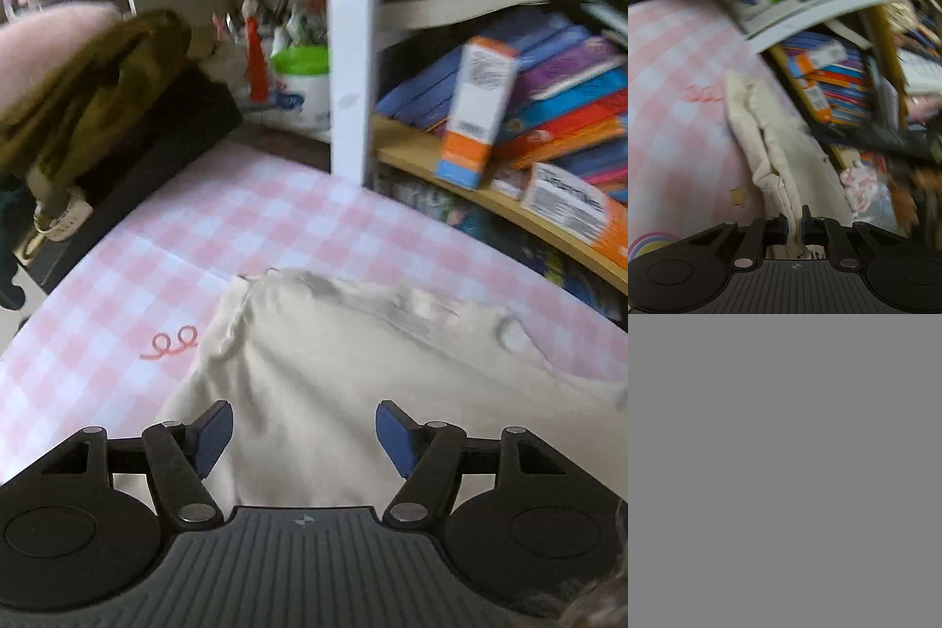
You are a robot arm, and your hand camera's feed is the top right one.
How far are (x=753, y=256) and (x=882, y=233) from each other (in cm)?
6.3

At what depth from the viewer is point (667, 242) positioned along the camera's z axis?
0.098 metres

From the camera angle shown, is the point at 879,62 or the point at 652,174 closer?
the point at 652,174

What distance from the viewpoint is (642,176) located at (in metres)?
0.099

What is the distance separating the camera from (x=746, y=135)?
0.195m

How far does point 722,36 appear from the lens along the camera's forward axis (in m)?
0.259

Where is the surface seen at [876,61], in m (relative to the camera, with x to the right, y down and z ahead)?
(0.269, -0.294, 0.444)

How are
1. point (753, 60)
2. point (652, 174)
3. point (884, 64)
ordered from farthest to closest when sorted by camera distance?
point (884, 64) → point (753, 60) → point (652, 174)

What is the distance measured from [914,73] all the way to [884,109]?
17.4 cm

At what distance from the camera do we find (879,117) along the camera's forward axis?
566 millimetres

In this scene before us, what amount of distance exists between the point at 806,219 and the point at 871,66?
50.9cm

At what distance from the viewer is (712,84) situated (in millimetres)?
204

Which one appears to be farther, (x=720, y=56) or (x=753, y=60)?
(x=753, y=60)

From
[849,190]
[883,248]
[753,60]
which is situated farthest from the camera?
[849,190]

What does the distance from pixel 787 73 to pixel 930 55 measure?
0.472m

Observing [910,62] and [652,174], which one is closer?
[652,174]

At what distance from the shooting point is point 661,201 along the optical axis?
107mm

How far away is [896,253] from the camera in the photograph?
5.5cm

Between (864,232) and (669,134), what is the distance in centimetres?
15.9

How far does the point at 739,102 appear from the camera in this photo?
9.04 inches

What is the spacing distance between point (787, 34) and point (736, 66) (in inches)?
6.24

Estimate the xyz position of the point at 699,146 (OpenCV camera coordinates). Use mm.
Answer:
(-82, -11, 159)

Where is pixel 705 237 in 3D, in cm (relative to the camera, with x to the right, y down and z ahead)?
(-4.0, 3.8, 7.6)
